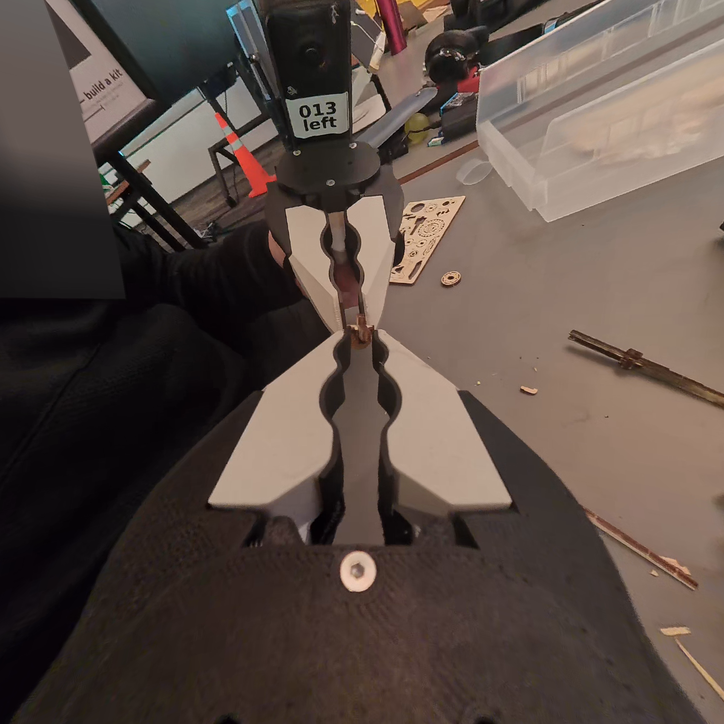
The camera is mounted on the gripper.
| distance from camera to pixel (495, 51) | 0.53 m |
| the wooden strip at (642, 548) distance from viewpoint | 0.16 m |
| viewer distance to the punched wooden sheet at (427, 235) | 0.40 m |
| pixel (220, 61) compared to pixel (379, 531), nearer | pixel (379, 531) |
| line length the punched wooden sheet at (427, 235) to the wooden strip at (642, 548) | 0.36 m |
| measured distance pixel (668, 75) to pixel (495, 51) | 0.45 m |
